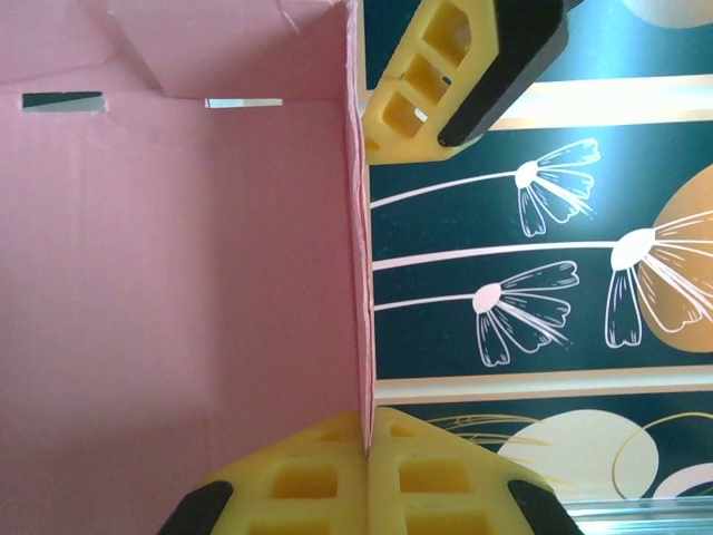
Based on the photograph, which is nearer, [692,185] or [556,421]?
[692,185]

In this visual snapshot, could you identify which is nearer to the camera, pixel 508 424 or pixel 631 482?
pixel 508 424

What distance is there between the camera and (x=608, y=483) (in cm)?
66.2

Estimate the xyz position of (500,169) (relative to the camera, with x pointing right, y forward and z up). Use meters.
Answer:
(0.151, 0.458, 0.106)

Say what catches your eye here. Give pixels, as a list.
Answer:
- upright wall (362,279)

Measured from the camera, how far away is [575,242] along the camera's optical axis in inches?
19.43

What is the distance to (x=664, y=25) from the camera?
1.322 ft

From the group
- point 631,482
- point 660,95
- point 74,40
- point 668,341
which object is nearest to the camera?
point 74,40

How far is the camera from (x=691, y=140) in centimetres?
44.7

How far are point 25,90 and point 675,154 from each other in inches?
21.45

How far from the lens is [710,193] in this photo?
471 mm

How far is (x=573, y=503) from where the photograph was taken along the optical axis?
68.1cm

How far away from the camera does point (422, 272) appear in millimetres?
508

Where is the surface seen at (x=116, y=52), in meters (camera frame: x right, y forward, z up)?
(-0.054, 0.098, 0.049)

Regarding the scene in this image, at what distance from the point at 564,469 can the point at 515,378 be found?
199 millimetres

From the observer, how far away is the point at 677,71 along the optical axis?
16.51 inches

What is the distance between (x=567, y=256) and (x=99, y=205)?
50.2 cm

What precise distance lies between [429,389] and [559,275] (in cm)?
21.8
